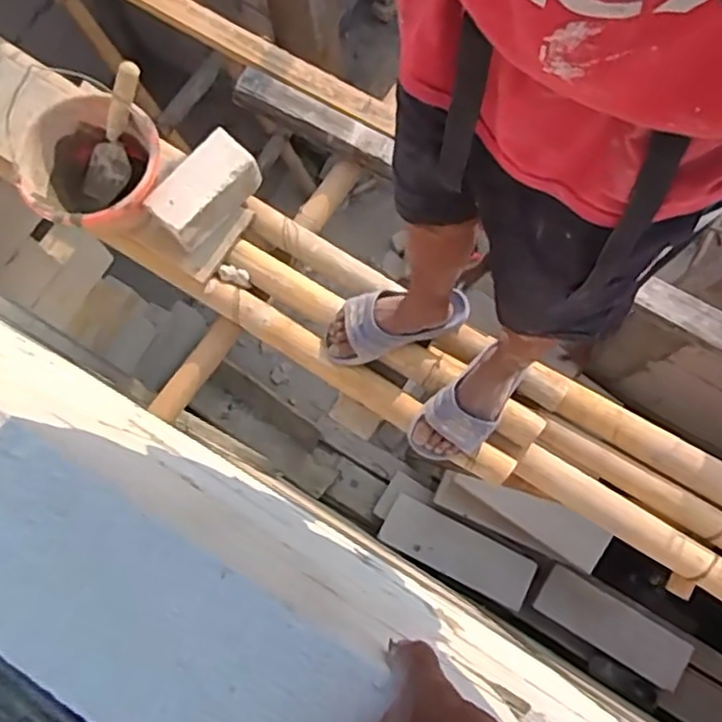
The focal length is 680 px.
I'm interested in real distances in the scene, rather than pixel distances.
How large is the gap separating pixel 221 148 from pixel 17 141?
1.098ft

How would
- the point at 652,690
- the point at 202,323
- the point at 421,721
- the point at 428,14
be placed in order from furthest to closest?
the point at 202,323 > the point at 652,690 > the point at 428,14 > the point at 421,721

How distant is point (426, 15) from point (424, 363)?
2.583 feet

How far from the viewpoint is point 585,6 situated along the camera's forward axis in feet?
0.79

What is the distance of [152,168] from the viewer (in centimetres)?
113.9

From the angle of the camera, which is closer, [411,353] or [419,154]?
[419,154]

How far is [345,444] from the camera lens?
2732 mm

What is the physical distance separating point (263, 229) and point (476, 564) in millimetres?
1617

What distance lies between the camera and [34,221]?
1616 mm

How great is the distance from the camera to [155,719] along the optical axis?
0.34m

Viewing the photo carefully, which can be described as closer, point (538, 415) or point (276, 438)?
point (538, 415)

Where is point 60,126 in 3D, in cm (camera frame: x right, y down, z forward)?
(-52.2, -40.8, 118.7)

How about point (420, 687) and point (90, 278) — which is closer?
point (420, 687)

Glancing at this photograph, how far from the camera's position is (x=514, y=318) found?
0.80m

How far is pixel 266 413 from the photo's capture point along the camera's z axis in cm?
278.6

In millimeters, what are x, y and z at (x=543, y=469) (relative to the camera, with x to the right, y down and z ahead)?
(331, 198, 1238)

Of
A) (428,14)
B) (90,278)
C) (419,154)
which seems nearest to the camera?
(428,14)

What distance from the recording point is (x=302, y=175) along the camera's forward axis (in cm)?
281.2

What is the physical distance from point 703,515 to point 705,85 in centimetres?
112.9

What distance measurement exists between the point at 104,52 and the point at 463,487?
186.2 centimetres

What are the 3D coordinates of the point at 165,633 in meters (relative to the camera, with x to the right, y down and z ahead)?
(-0.100, 0.139, 0.348)

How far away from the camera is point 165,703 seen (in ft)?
1.11

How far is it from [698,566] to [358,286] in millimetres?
777
